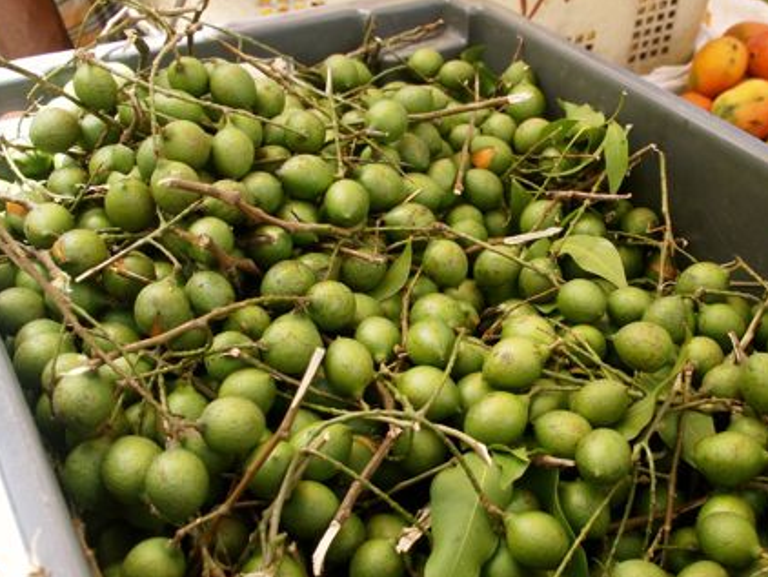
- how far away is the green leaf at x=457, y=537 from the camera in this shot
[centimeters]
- 65.6 centimeters
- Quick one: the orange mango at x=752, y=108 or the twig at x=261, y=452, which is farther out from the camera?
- The orange mango
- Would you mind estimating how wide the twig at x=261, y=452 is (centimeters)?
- 0.4 centimeters
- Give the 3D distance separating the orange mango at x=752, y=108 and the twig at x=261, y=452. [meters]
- 0.744 meters
